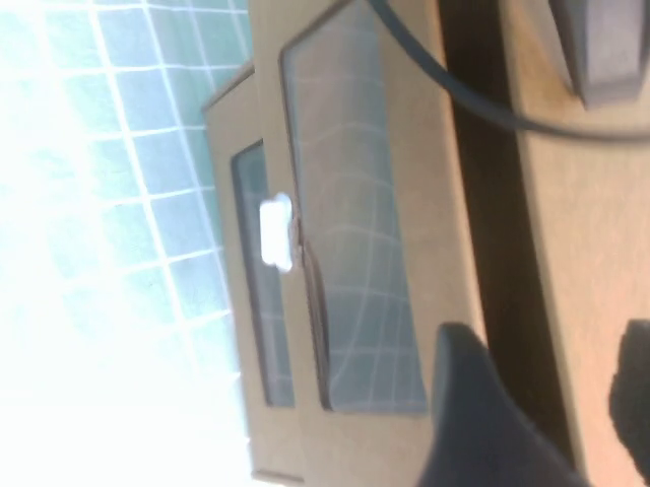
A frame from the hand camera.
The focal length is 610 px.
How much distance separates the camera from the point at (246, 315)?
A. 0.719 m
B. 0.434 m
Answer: B. 0.434 m
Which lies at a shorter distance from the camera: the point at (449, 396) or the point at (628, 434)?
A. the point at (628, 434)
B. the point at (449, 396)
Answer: B. the point at (449, 396)
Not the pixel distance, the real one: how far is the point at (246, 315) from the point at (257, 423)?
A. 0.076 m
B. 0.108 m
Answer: A. 0.076 m
